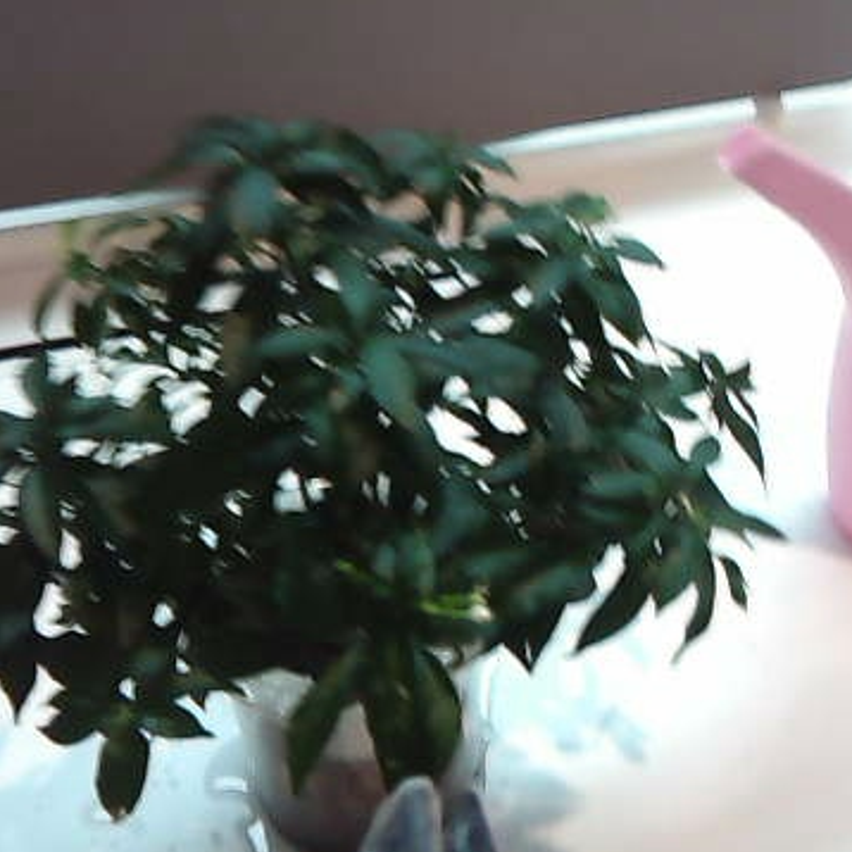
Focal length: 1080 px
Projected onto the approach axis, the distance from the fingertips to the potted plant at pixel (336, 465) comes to 0.126 m.
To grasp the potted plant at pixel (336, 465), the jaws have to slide left.
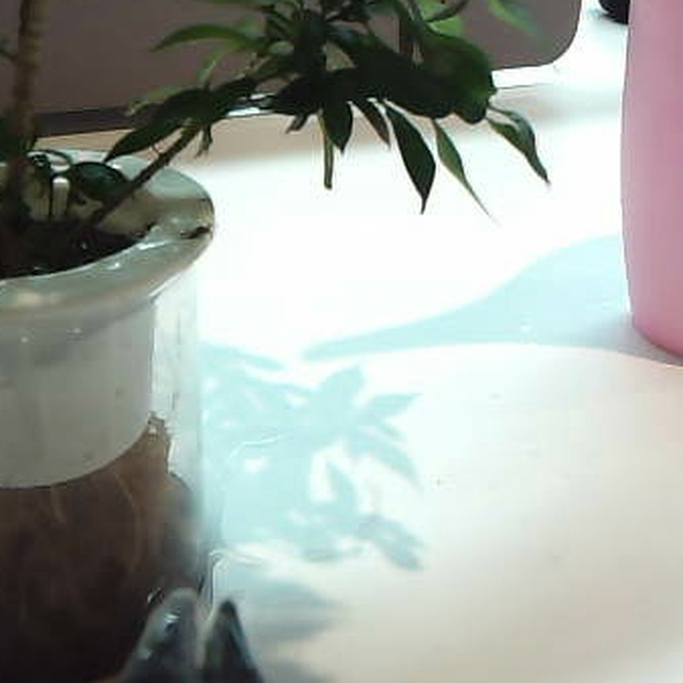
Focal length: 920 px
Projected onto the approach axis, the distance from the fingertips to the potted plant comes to 0.128 m.
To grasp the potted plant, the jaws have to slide left.
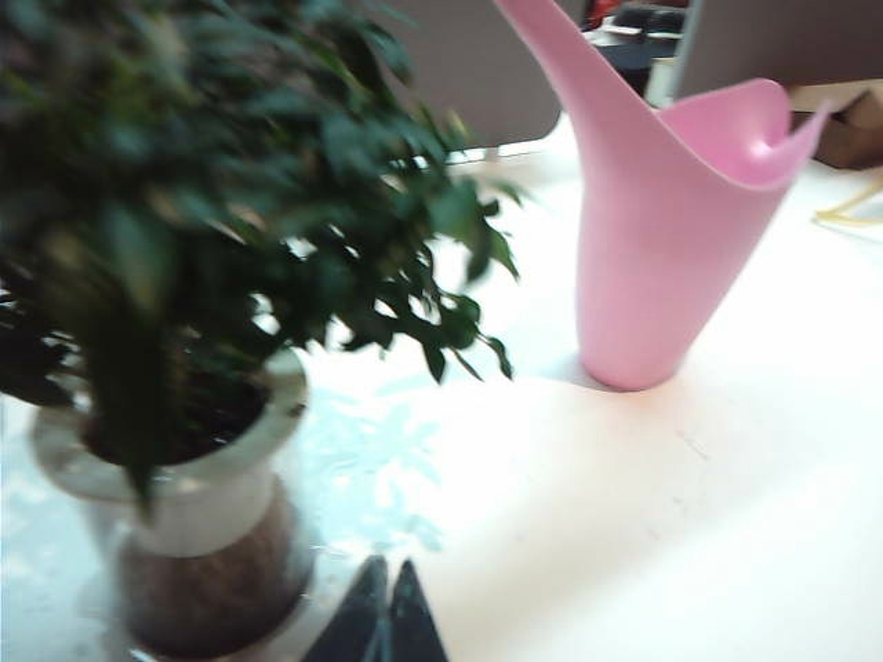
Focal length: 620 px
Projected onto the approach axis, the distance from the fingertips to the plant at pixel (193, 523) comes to 0.125 m.
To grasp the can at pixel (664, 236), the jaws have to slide right.
